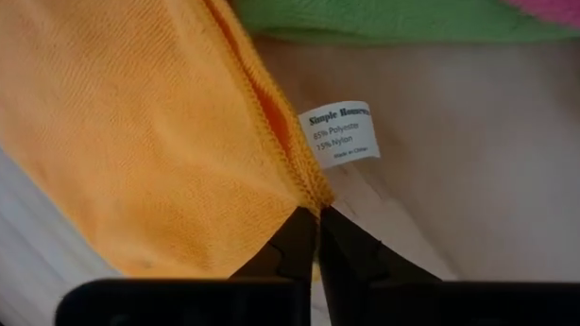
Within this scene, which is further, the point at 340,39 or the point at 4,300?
the point at 4,300

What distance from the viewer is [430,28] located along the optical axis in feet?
0.36

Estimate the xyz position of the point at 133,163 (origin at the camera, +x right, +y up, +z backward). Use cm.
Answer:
(-9.0, 0.0, -17.5)

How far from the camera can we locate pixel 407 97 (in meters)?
0.14

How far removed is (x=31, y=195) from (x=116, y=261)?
9.3 centimetres

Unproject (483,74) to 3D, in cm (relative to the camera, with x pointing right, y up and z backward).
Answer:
(8.0, 3.7, -12.5)

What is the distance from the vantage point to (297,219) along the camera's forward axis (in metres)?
0.09

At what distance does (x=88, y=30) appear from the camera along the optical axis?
152 mm

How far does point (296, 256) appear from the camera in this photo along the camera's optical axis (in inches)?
2.63

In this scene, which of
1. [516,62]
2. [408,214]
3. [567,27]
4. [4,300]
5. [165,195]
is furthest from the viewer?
[4,300]

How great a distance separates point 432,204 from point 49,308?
327mm

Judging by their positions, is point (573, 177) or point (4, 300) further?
point (4, 300)

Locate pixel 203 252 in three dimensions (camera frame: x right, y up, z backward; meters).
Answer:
(-0.048, -0.050, -0.170)

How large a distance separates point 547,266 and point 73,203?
0.27 m

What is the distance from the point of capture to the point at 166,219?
0.18 metres

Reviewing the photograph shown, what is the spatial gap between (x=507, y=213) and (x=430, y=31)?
91 mm

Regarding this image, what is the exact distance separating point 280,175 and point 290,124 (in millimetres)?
18

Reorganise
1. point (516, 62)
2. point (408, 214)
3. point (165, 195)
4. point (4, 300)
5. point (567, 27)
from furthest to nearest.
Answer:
point (4, 300), point (165, 195), point (408, 214), point (516, 62), point (567, 27)

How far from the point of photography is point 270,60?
0.15 meters

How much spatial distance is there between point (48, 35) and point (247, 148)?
12.7 centimetres

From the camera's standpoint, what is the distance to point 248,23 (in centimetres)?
12.8

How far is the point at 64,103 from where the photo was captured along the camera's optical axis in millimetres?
174

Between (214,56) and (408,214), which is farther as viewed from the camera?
(408,214)
